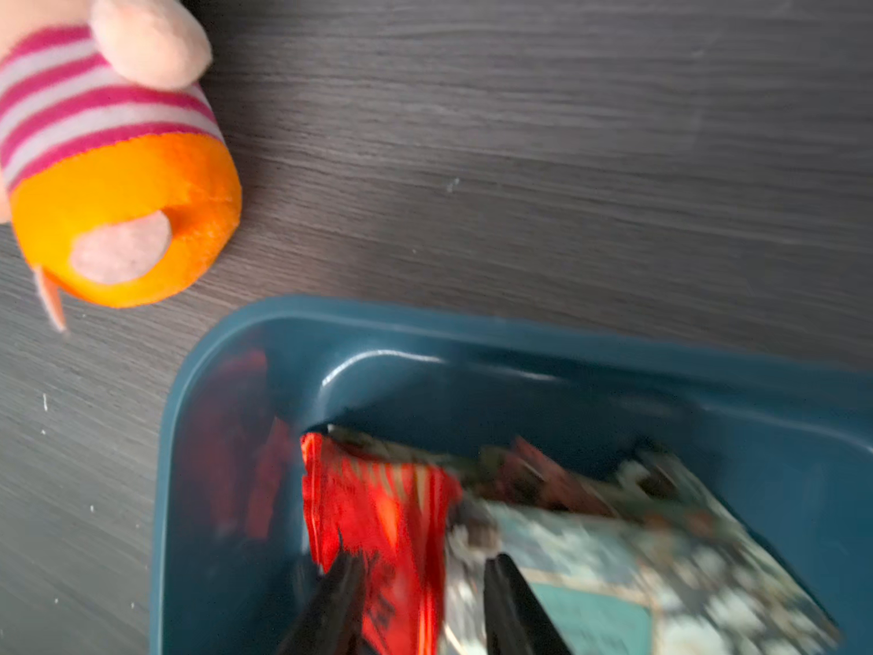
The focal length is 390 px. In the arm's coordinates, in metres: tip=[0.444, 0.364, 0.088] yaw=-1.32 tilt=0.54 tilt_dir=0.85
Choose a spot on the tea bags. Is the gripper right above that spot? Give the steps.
Tea bags: pixel (615, 540)
Where the gripper would land: (462, 528)
Offset right in the picture ≈ 0.043 m
Offset up in the picture ≈ 0.001 m
Picture right, in the arm's axes = (cos(yaw), sin(yaw)) = (cos(-1.32), sin(-1.32)) = (0.248, -0.969)
Picture up, in the arm's axes = (-sin(yaw), cos(yaw)) = (0.969, 0.248)
Move = offset right × picture right + offset up × picture up = 0.043 × (0.248, -0.969) + 0.001 × (0.969, 0.248) = (0.012, -0.041) m
Target = tip + move = (0.444, 0.364) + (0.012, -0.041) = (0.456, 0.323) m
Distance to move = √(0.012² + (-0.041)²) = 0.043 m
Lined up (within 0.02 m)? 0.043 ≥ 0.02, so no
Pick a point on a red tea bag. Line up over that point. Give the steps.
Red tea bag: pixel (377, 512)
Where the gripper would land: (462, 528)
Offset right in the picture ≈ -0.029 m
Offset up in the picture ≈ -0.001 m
Picture right, in the arm's axes = (cos(yaw), sin(yaw)) = (cos(-1.32), sin(-1.32)) = (0.248, -0.969)
Picture up, in the arm's axes = (-sin(yaw), cos(yaw)) = (0.969, 0.248)
Move = offset right × picture right + offset up × picture up = -0.029 × (0.248, -0.969) + (-0.001) × (0.969, 0.248) = (-0.008, 0.028) m
Target = tip + move = (0.444, 0.364) + (-0.008, 0.028) = (0.436, 0.392) m
Distance to move = √((-0.008)² + 0.028²) = 0.029 m
Lined up to begin with (within 0.02 m)? 0.029 ≥ 0.02, so no
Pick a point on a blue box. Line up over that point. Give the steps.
Blue box: pixel (315, 313)
Where the gripper would land: (462, 528)
Offset right in the picture ≈ -0.032 m
Offset up in the picture ≈ 0.059 m
Picture right, in the arm's axes = (cos(yaw), sin(yaw)) = (cos(-1.32), sin(-1.32)) = (0.248, -0.969)
Picture up, in the arm's axes = (-sin(yaw), cos(yaw)) = (0.969, 0.248)
Move = offset right × picture right + offset up × picture up = -0.032 × (0.248, -0.969) + 0.059 × (0.969, 0.248) = (0.049, 0.046) m
Target = tip + move = (0.444, 0.364) + (0.049, 0.046) = (0.493, 0.410) m
Distance to move = √(0.049² + 0.046²) = 0.067 m
Lined up to begin with (within 0.02 m)? 0.067 ≥ 0.02, so no
